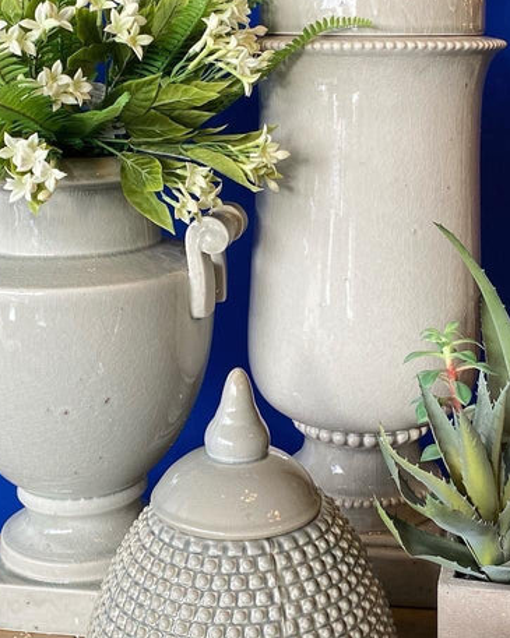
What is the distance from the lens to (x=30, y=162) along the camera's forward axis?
689 mm

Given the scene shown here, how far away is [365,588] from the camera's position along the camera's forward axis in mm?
643

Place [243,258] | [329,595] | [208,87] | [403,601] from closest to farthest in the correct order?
[329,595] < [208,87] < [403,601] < [243,258]

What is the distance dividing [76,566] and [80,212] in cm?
28

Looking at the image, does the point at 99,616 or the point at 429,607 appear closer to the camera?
the point at 99,616

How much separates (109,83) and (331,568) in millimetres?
399

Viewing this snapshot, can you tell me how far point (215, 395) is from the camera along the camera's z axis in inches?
47.0

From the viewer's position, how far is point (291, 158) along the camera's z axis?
0.86 m

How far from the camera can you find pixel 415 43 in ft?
2.57

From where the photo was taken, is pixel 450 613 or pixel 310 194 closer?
pixel 450 613

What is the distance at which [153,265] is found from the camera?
786 millimetres

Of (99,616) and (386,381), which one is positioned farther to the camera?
(386,381)

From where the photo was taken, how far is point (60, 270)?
76 cm

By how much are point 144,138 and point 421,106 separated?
223 millimetres

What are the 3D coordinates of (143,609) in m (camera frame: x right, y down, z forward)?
(-0.06, 0.16, 0.61)

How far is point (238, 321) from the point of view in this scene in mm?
1176

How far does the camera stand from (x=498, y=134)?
127 centimetres

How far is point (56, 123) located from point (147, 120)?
2.9 inches

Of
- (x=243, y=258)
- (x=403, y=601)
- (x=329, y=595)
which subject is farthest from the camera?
(x=243, y=258)

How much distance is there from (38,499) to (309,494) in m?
0.31

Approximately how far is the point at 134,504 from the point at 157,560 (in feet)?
0.92

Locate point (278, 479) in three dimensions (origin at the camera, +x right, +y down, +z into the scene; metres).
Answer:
(0.01, 0.09, 0.63)

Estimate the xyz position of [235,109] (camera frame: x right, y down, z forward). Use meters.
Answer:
(-0.02, -0.22, 1.09)
